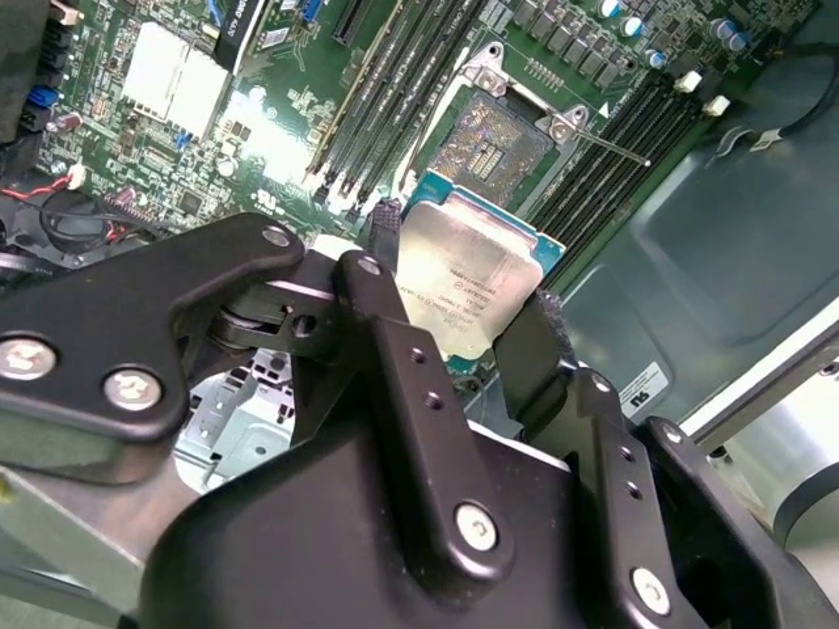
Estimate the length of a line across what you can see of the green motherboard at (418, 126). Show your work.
Physical size ≈ 34.1 cm
Edges: (80, 126), (711, 126)
Apparent size = 711 − 80 = 631 px
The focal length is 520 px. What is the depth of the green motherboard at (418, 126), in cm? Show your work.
Depth = focal length × physical size ÷ apparent size = 520 × 34.1 ÷ 631 = 28.1 cm
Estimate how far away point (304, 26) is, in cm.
25.6
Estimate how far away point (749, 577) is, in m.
0.08
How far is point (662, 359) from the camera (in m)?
0.23
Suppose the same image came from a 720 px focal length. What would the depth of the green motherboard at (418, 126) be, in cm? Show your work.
Depth = focal length × physical size ÷ apparent size = 720 × 34.1 ÷ 631 = 38.9 cm
